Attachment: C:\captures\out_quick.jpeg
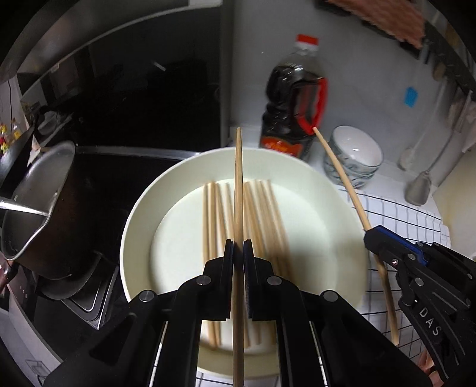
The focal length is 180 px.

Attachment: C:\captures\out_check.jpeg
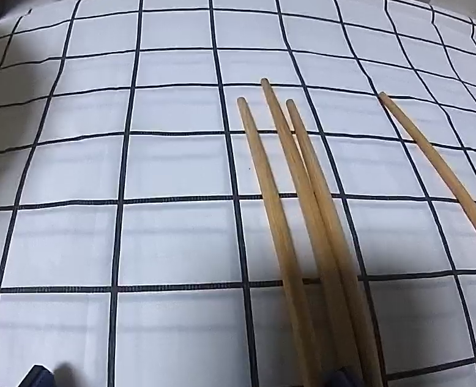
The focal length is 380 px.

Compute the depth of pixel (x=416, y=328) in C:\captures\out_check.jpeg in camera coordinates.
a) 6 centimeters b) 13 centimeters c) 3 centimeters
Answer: b
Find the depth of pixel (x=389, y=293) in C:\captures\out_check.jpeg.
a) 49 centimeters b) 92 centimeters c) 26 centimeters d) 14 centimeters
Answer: d
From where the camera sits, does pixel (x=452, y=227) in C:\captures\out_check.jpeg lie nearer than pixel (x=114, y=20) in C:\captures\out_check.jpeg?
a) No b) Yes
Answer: b
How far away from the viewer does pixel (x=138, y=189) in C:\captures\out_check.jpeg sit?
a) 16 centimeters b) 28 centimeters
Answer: a
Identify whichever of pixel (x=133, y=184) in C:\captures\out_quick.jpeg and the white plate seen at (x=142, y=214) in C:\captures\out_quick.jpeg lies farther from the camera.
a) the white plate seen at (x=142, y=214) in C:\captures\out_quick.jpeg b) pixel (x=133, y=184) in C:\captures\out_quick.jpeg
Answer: b
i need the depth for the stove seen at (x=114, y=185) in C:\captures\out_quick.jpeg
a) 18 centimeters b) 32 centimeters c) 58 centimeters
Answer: b
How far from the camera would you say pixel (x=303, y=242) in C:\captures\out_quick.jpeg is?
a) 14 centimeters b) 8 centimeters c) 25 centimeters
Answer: c
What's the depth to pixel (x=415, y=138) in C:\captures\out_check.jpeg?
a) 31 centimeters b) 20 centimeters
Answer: b
